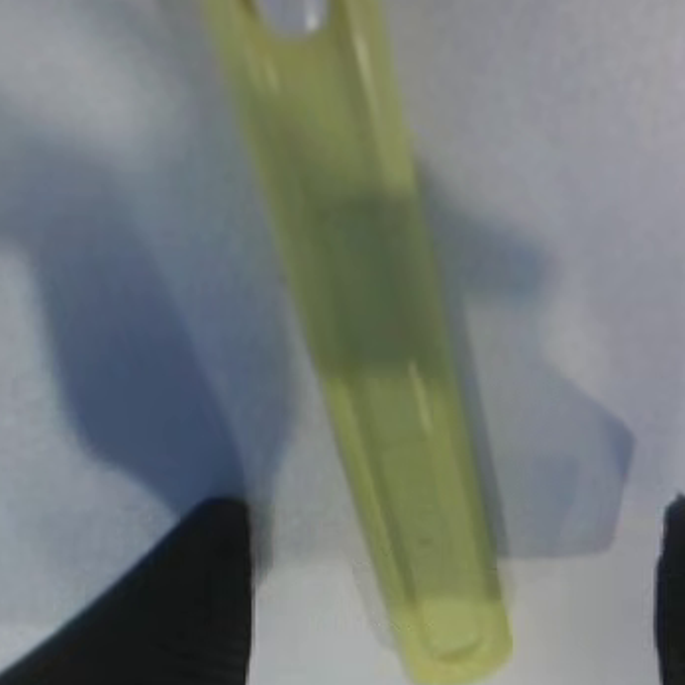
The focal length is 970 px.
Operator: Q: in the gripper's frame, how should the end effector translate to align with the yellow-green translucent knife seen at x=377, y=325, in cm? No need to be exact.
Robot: left by 1 cm; up by 4 cm
